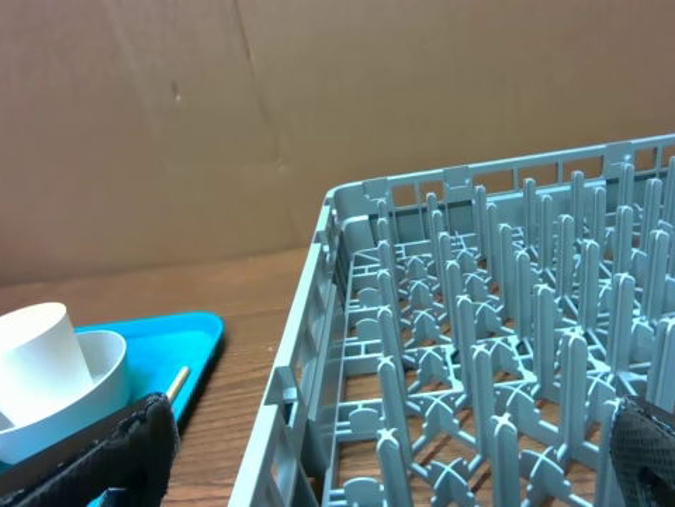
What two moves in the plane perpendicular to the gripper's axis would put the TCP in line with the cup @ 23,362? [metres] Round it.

Left: 0.27 m and down: 0.14 m

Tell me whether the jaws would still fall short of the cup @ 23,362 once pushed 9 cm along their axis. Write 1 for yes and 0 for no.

1

